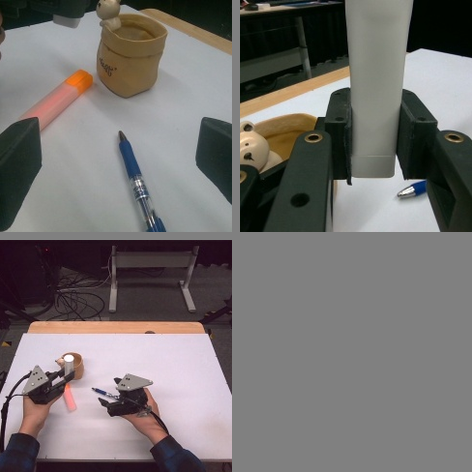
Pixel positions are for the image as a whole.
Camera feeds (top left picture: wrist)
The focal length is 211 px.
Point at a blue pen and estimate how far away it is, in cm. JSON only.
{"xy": [138, 180], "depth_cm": 18.0}
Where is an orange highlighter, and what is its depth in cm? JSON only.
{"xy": [57, 100], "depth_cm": 24.3}
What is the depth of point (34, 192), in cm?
17.9
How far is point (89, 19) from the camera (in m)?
0.455
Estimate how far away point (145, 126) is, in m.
0.238
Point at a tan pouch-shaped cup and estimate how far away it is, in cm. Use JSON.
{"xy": [131, 53], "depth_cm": 22.4}
